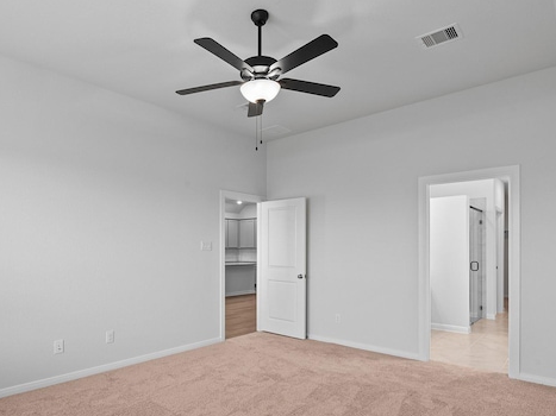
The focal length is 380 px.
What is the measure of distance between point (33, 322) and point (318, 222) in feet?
12.0

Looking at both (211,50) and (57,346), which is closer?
(211,50)

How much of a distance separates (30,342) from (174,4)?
10.4ft

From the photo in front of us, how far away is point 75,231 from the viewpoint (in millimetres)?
3732

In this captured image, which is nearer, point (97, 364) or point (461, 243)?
point (97, 364)

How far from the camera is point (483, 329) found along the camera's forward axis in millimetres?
6272

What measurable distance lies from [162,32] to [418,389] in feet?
12.6

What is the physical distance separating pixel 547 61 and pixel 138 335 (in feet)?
16.3

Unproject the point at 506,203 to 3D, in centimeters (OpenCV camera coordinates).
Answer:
(542, -9, 957)

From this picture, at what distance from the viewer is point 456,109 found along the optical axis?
14.6 ft

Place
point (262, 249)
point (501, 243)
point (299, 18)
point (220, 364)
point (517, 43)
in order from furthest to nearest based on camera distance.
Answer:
point (501, 243) > point (262, 249) > point (220, 364) > point (517, 43) > point (299, 18)

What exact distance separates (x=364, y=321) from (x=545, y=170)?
2.57 meters

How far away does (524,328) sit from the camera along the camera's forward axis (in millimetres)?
3879

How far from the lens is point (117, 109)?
13.8ft

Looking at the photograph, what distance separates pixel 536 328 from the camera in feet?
12.6

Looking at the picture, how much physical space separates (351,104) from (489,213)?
4.26 meters

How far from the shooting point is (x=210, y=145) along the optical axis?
207 inches

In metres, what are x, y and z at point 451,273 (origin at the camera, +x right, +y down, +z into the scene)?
(2.73, 1.05, 6.24)

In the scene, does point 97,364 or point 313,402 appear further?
point 97,364

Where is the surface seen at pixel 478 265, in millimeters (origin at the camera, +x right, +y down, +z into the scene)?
(3511, 1031, 7016)

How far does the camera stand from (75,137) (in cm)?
380

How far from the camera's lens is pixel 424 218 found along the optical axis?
4584 mm

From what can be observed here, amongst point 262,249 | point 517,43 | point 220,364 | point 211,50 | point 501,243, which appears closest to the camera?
point 211,50
